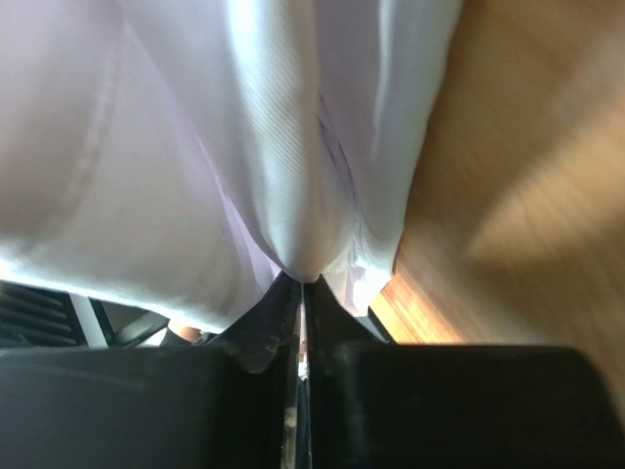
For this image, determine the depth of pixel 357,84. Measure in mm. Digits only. 81
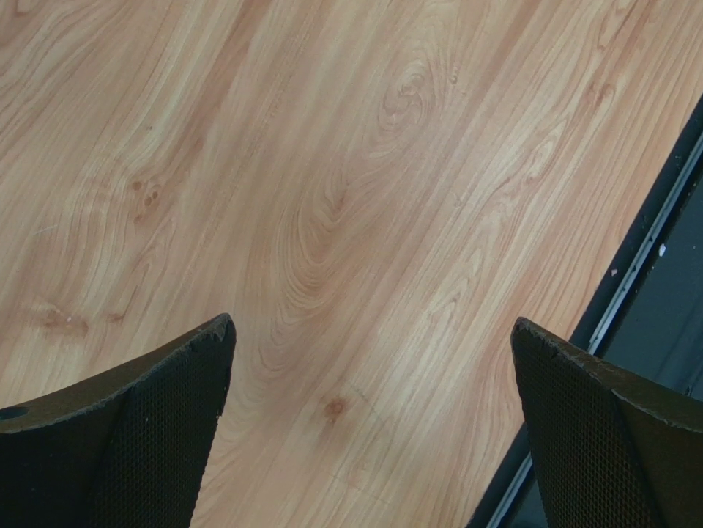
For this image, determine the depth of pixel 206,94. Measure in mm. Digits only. 277
